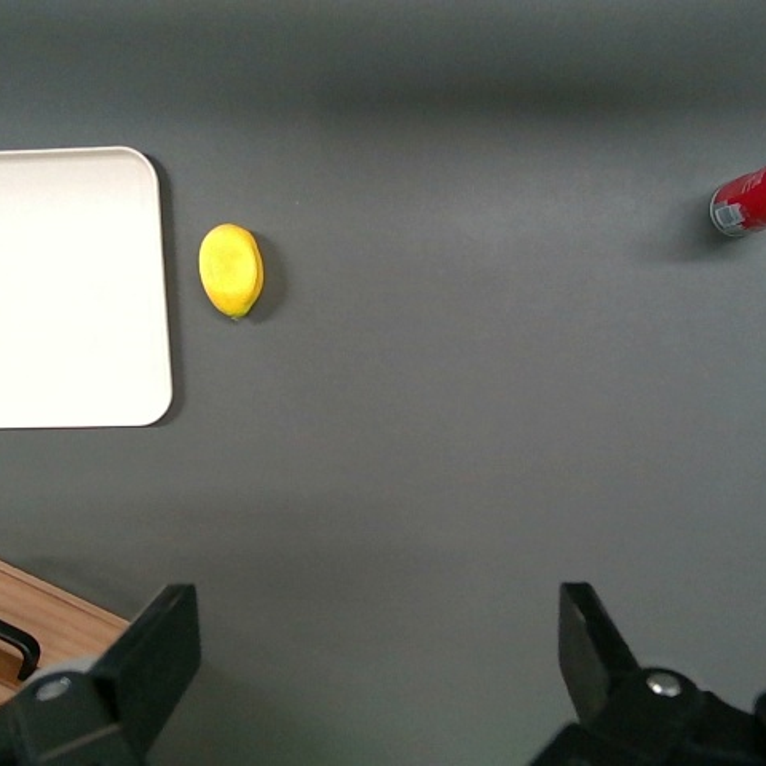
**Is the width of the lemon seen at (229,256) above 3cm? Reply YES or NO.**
YES

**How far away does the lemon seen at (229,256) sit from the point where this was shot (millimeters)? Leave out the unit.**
557

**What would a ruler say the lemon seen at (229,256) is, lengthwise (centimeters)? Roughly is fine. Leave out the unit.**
8

